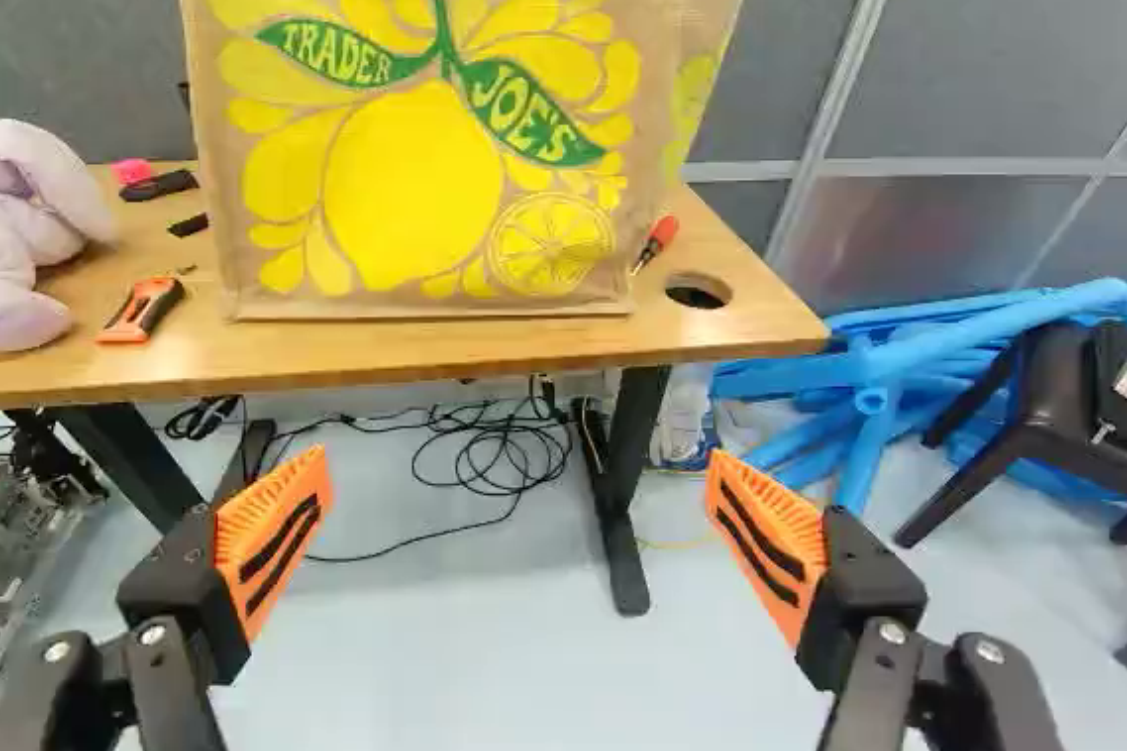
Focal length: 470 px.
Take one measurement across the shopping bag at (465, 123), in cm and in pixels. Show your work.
Actual size ~ 42.5 cm
Edges: (193, 94), (687, 148)
Size in the image = sqrt((687 - 193)**2 + (148 - 94)**2) = 497 px
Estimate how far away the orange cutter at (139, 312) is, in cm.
50.2
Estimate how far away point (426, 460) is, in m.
1.257
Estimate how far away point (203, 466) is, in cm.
124.4
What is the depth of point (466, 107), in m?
0.431
